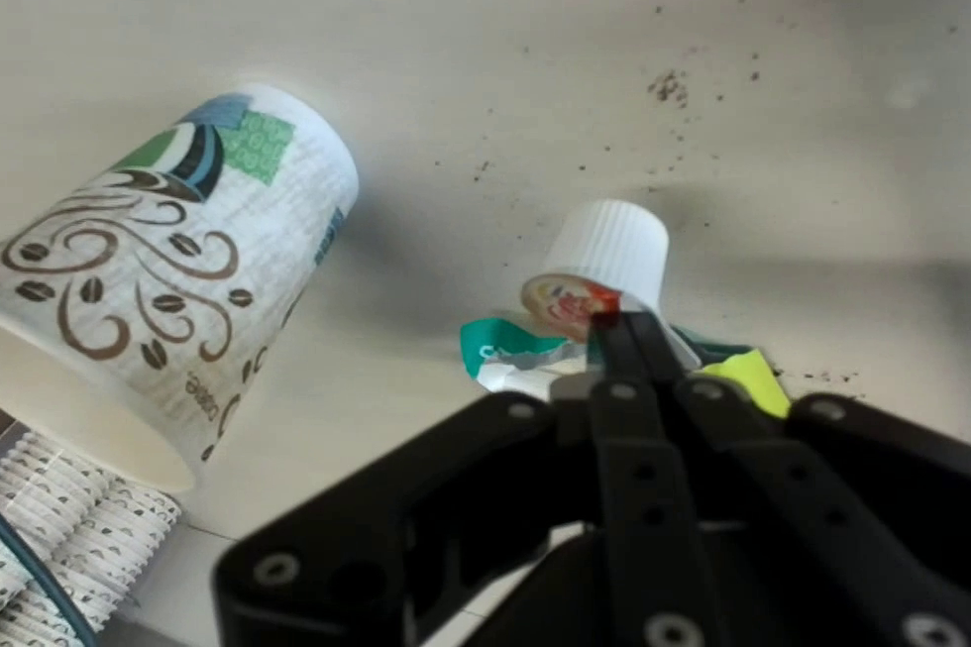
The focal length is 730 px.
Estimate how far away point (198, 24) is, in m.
0.231
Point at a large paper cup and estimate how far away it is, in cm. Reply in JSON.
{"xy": [110, 318], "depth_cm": 17.4}
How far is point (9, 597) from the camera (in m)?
0.582
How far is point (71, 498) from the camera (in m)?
0.607
